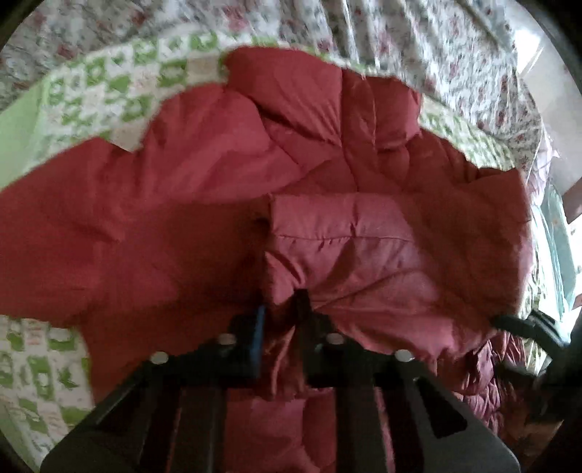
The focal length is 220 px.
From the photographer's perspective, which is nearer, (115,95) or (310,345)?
(310,345)

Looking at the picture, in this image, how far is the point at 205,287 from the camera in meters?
0.12

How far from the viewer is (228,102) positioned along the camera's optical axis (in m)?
0.17

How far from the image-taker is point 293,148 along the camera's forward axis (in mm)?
190

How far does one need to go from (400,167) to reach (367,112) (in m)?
0.07

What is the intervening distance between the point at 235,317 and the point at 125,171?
0.12m

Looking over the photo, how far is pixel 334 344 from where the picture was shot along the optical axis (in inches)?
3.01

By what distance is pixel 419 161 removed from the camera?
0.775 feet

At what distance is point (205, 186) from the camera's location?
14.3 centimetres

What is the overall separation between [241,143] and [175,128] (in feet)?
0.17

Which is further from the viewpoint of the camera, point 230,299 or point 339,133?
point 339,133

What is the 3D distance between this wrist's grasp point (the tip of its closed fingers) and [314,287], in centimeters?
2.2

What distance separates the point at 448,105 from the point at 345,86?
1.117 feet

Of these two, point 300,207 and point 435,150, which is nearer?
point 300,207

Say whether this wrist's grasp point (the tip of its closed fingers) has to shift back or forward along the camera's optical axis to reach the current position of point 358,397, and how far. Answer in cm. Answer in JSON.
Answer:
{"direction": "back", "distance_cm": 8.0}

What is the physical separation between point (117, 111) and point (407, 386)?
1.133 ft

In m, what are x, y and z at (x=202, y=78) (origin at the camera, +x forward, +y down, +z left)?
(0.215, -0.200, 0.098)

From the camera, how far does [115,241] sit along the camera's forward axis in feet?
0.37

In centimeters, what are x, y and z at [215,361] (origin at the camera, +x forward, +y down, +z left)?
(6.8, 4.3, 2.3)

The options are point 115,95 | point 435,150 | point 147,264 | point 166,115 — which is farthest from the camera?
point 435,150

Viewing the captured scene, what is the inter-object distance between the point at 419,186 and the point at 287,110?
17.1 centimetres

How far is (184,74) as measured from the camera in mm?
208

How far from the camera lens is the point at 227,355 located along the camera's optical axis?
72mm

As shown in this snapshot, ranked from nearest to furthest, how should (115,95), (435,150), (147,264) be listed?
(147,264)
(115,95)
(435,150)

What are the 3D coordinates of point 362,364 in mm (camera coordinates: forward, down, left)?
(64, 43, -28)

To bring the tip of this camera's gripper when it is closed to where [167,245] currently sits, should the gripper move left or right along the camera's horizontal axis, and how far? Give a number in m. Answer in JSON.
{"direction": "left", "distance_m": 0.068}

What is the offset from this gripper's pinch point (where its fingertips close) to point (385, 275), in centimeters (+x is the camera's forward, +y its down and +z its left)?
(1.5, -0.8, -7.5)
